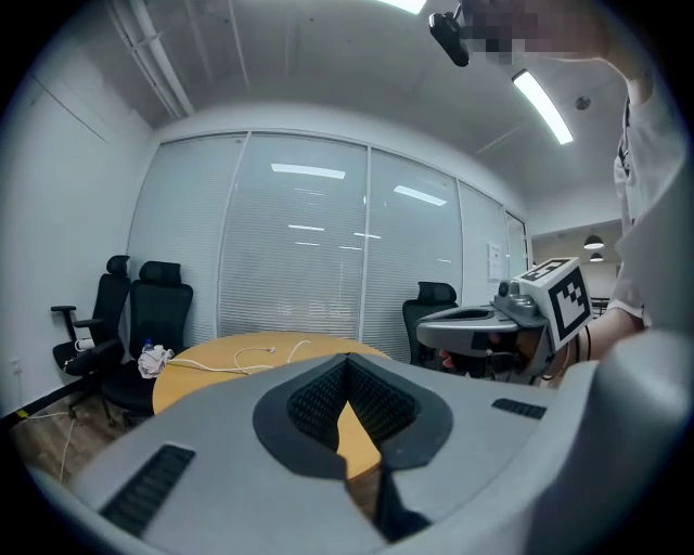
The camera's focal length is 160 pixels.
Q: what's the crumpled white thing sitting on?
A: a black office chair
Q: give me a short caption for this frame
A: Gripper view of a meeting room
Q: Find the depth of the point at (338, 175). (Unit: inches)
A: 46
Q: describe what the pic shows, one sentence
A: A fisheye view past a grey gripper shows a round wooden table with white cables, black office chairs, a wall of glass panels with blinds, and a person at the right by another grey device with a black-and-white marker.
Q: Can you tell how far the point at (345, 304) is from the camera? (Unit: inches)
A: 46
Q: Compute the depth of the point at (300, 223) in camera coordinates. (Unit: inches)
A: 44
